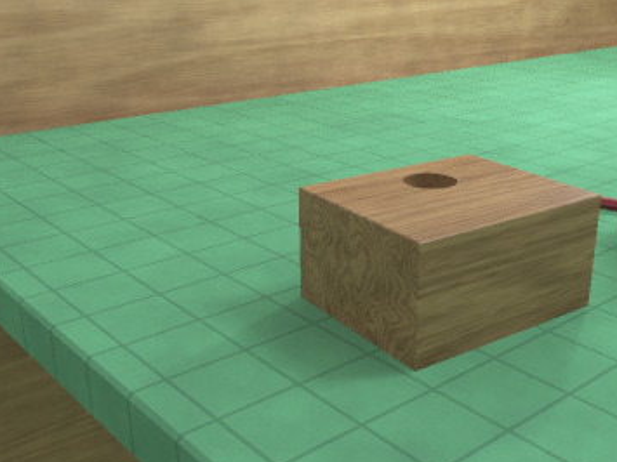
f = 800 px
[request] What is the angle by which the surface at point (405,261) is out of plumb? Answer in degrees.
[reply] 0
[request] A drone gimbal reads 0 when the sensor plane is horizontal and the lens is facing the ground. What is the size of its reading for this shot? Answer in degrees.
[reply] 70
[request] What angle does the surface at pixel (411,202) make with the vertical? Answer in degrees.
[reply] 90
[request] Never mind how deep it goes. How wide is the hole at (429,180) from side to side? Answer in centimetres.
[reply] 2.6
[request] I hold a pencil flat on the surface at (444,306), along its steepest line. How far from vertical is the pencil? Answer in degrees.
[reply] 0
